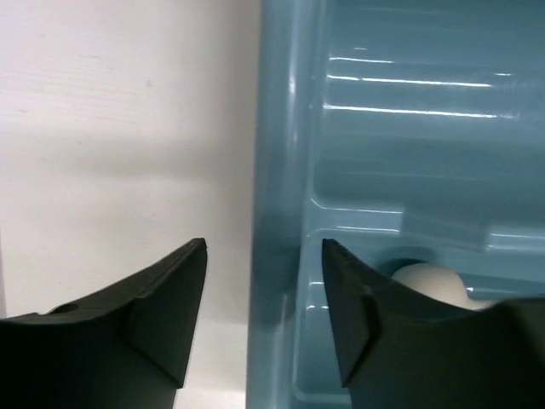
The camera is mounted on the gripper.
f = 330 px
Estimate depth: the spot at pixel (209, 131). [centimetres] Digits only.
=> 21.3
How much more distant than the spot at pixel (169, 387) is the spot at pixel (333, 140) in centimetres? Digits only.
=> 9.6
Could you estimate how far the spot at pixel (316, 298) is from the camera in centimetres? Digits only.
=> 22.3
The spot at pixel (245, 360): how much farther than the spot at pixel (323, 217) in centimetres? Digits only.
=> 4.3
